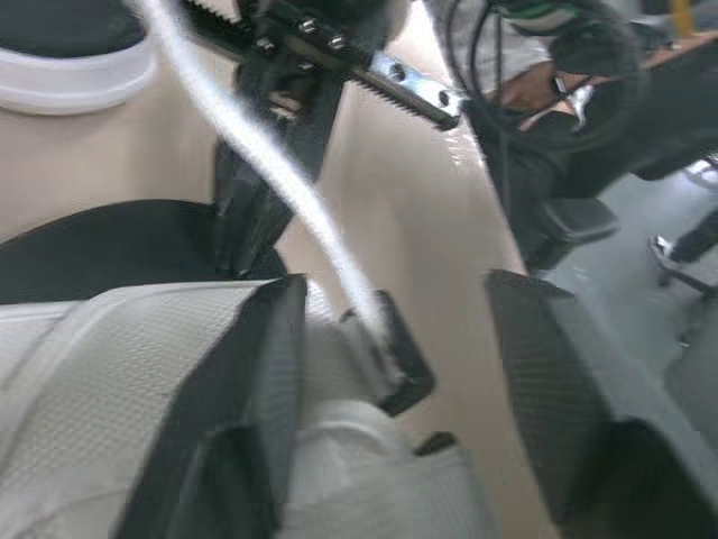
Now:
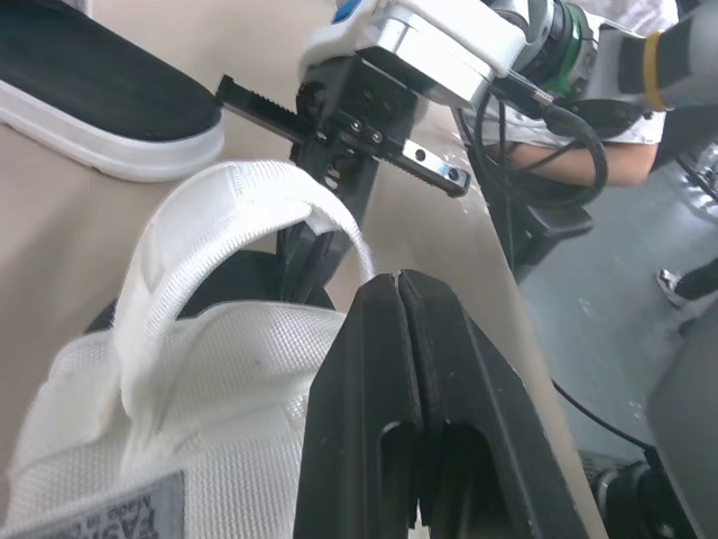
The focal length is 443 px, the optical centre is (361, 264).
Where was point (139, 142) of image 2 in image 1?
[25, 57]
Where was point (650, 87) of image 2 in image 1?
[681, 7]
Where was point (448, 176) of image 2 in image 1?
[435, 102]
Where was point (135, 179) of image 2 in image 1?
[30, 110]
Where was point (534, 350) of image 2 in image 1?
hidden
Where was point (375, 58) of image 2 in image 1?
out of view
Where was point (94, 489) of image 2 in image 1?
out of view
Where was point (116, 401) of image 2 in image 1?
out of view
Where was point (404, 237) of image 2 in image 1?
[384, 191]
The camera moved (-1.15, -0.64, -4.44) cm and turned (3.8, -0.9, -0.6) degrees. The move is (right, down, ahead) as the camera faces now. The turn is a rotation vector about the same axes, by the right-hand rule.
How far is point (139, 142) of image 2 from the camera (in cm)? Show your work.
Same point in image 1: (25, 57)
Lens distortion: small
Without the rotation = (25, 57) rotated by (-3.8, 0.9, 0.6) degrees = (47, 91)
Parallax in x = 47 - 139 = -92 px
Pixels from centre = 47 - 361 = -314 px
Depth = (focal length × move right - pixels from centre × move ahead) / parallax = (443 × (-1.15) - (-314) × (-4.44)) / (-92) = (-509.45 - 1394.16) / (-92) = -1903.61 / (-92) = 20.7 cm
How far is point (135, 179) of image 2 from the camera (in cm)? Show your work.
Same point in image 1: (30, 110)
Lens distortion: small
Without the rotation = (30, 110) rotated by (-3.8, 0.9, 0.6) degrees = (49, 140)
Parallax in x = 49 - 135 = -86 px
Pixels from centre = 49 - 361 = -312 px
Depth = (focal length × move right - pixels from centre × move ahead) / parallax = (443 × (-1.15) - (-312) × (-4.44)) / (-86) = (-509.45 - 1385.28) / (-86) = -1894.73 / (-86) = 22.0 cm
